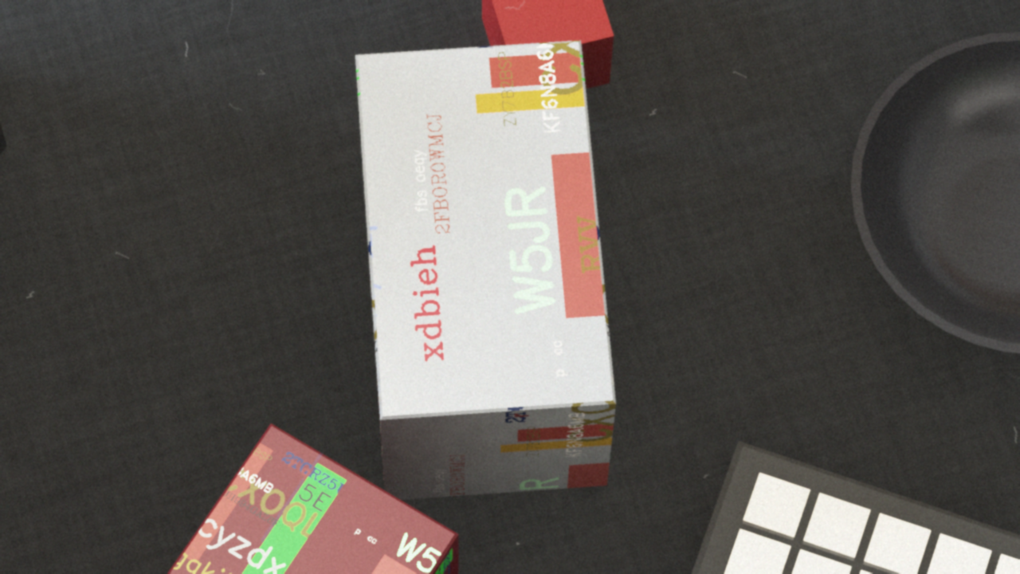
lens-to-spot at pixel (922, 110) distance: 112cm
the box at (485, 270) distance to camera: 104cm
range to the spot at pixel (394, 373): 102cm
